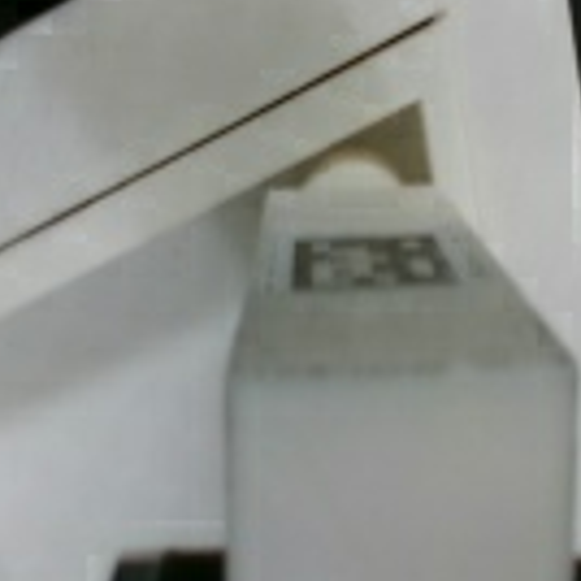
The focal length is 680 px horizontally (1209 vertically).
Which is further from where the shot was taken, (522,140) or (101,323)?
(101,323)

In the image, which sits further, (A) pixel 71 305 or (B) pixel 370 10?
(A) pixel 71 305

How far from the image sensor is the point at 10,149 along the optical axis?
133 millimetres

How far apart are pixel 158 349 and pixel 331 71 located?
6.0cm

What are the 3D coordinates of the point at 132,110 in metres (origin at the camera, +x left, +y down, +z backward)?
(0.029, -0.019, -0.129)

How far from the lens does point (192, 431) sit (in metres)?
0.162

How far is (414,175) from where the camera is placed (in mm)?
130

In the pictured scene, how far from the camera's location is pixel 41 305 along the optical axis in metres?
0.162

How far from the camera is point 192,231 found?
0.157m

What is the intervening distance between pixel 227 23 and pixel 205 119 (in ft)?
0.035

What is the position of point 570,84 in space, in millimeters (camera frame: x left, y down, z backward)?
(-50, -21, -120)

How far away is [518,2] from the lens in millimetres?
119

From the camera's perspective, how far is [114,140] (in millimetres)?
130

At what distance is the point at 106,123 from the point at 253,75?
0.028 m

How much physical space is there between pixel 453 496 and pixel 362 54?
0.248 ft

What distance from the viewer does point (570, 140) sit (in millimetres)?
121

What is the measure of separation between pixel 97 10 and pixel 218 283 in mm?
45

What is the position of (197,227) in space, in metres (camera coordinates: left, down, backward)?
(0.021, -0.008, -0.156)

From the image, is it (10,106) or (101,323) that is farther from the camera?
(101,323)

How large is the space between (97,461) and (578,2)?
0.405ft

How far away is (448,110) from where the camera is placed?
12.3cm
